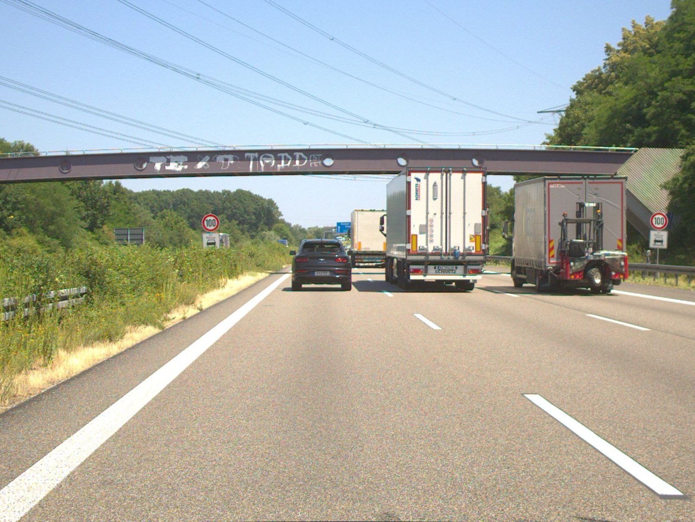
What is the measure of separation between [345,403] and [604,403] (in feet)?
8.10

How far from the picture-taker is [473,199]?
46.8 meters

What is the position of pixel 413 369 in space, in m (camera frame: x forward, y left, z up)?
(17.83, -0.79, -1.29)

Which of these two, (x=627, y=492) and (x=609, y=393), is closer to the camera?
(x=627, y=492)

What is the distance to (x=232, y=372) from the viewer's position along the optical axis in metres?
17.6

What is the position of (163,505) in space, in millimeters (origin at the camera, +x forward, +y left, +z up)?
(8692, 1074, -1417)

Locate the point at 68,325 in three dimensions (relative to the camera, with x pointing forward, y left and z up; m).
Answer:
(20.85, 3.91, -0.89)

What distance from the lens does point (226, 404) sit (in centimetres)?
1400

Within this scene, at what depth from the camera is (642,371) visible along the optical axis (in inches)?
700

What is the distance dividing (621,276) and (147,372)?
29054 millimetres

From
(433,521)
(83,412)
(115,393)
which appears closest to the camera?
(433,521)

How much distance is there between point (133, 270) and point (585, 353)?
36.2 feet

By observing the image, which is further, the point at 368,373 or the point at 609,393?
the point at 368,373

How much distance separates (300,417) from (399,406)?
4.19 feet

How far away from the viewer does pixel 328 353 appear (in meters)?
20.3

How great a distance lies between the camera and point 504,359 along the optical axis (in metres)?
19.5

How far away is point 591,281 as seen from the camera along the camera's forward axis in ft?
148

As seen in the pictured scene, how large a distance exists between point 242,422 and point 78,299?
31.7 feet

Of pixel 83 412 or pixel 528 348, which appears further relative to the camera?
pixel 528 348

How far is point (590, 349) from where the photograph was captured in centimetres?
2151

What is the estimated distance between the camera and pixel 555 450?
36.0 feet

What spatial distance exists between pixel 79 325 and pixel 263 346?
2700mm

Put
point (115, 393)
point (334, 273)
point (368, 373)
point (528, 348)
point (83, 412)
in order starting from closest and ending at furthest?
point (83, 412)
point (115, 393)
point (368, 373)
point (528, 348)
point (334, 273)
